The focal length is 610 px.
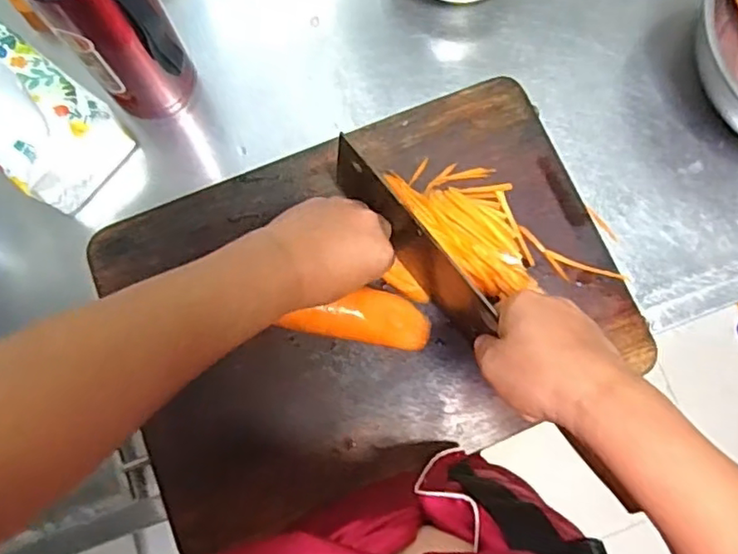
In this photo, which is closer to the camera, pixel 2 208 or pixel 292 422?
pixel 292 422

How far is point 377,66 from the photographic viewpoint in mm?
564

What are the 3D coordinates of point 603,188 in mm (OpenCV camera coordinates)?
(214, -82, 550)

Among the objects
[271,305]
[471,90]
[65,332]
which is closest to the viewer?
[65,332]

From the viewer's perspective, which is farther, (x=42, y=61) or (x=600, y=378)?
(x=42, y=61)

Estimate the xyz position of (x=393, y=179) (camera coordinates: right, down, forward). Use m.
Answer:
(0.020, -0.081, 0.497)

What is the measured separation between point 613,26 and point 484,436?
1.344ft

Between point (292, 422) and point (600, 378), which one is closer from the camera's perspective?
point (600, 378)

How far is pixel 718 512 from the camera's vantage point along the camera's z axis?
0.280 meters

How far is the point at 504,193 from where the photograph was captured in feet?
1.675

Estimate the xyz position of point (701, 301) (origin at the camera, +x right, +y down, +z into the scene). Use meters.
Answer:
(0.287, 0.020, 0.529)

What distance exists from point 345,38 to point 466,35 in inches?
4.66

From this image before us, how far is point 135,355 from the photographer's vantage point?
0.991ft

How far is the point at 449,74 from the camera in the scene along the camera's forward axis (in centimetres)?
57.2

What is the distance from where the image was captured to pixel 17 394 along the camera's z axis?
10.26 inches

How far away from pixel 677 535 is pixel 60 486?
279 mm

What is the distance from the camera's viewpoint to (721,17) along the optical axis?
0.578m

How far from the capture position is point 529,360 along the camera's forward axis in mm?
345

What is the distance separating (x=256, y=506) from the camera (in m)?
0.472

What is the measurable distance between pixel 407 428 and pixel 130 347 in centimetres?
24.4

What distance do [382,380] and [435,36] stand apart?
13.08 inches

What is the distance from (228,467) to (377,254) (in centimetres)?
20.5

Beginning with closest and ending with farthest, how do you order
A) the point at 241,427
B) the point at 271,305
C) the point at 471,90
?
the point at 271,305 → the point at 241,427 → the point at 471,90
